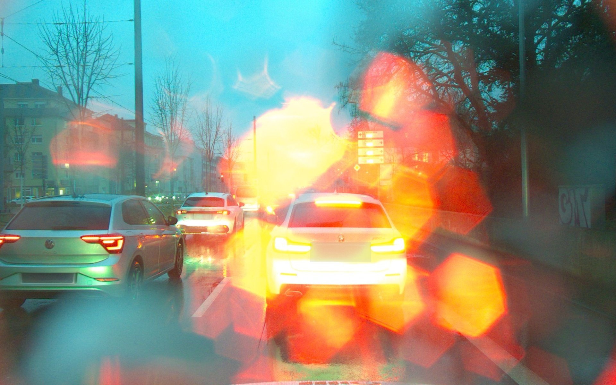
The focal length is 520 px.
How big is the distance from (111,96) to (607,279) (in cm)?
1229

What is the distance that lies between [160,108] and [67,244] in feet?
61.9

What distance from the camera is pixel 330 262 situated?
6.11m

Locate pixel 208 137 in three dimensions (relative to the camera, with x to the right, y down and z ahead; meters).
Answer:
(-6.90, -3.25, 34.11)

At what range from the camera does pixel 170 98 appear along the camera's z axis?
23914mm

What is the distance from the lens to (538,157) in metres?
13.7

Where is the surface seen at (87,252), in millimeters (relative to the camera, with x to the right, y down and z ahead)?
(-2650, 700, 6079)

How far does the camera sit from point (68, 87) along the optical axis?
13711 millimetres

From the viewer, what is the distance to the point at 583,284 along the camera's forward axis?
8351 mm

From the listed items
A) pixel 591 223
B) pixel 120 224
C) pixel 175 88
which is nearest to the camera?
pixel 120 224

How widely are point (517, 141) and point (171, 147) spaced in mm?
15569

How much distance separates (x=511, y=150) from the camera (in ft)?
48.6

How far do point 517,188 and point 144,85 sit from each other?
43.5 feet

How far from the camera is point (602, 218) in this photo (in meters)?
12.6

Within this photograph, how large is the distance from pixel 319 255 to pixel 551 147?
972 cm

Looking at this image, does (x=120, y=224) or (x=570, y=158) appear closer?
(x=120, y=224)

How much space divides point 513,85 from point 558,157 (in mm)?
2392

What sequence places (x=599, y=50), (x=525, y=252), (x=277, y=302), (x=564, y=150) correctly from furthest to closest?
(x=564, y=150)
(x=525, y=252)
(x=599, y=50)
(x=277, y=302)

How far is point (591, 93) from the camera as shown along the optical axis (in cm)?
898

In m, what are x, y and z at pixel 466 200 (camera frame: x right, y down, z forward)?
(5.50, 0.37, 18.62)

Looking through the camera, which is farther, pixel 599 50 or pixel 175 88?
pixel 175 88

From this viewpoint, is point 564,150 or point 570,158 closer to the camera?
point 570,158

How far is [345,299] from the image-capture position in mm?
6050
